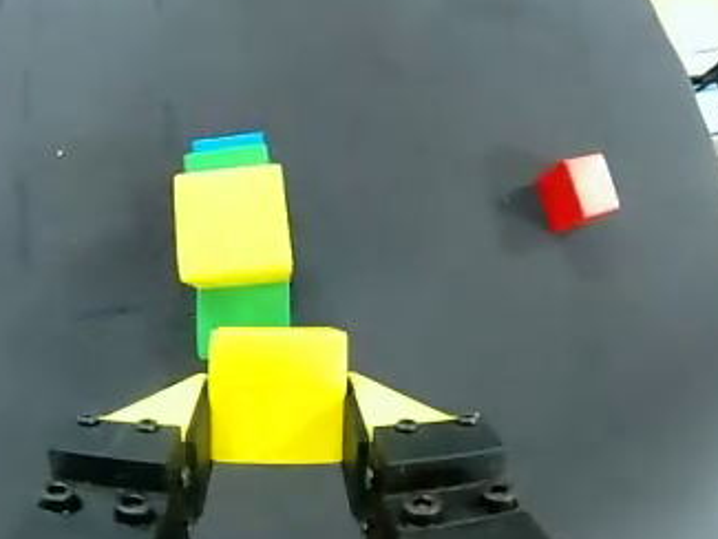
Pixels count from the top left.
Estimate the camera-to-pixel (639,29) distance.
Estimated at 11.1in.
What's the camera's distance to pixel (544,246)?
9.3in or so.
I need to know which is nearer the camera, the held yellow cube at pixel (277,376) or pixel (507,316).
The held yellow cube at pixel (277,376), by the look of it.
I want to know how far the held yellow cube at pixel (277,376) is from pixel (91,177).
Around 6.4in, point to point.
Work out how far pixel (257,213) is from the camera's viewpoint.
It's about 4.9in away.
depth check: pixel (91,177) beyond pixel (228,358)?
Yes.
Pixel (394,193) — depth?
Somewhere near 8.9in.
